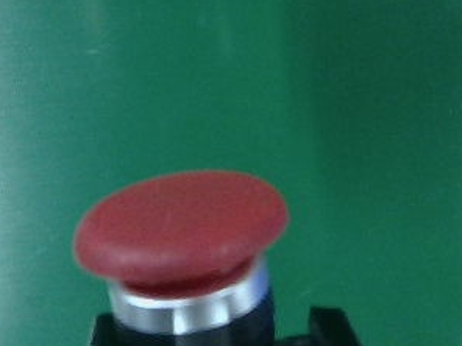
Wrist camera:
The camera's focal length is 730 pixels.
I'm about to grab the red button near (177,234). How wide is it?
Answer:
About 4.3 cm across.
